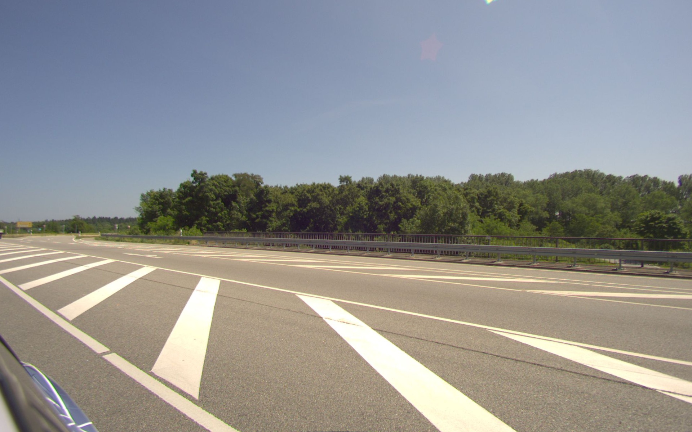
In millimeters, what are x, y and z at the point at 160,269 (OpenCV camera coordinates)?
(-5916, 1765, 11821)

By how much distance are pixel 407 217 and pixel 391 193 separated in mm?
4027

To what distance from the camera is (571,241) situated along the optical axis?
45.8 feet

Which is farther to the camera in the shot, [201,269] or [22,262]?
[22,262]

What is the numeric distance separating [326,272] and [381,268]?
93.2 inches

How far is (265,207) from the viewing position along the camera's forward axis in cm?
3890

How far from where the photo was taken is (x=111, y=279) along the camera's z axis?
960 centimetres

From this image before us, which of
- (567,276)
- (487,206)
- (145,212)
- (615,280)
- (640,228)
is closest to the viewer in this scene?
(615,280)

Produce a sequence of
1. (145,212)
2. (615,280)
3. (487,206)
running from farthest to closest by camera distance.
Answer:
(487,206), (145,212), (615,280)

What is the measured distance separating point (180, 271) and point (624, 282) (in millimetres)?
12934

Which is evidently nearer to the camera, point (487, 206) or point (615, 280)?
point (615, 280)

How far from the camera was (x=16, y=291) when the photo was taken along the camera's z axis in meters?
8.03

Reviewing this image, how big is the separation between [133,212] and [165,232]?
97.5 feet

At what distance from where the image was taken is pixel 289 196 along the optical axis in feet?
192

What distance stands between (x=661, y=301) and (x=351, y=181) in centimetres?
5601

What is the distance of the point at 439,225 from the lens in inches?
1529

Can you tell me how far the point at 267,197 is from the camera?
39828mm

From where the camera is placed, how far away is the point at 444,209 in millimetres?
40502

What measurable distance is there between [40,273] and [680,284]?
59.8 feet

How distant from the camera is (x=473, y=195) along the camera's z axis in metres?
63.4

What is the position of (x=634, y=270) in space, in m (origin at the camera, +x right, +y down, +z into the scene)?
(9.88, 1.81, 12.10)

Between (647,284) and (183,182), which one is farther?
(183,182)

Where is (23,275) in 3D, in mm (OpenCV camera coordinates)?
(-9299, 1741, 10556)
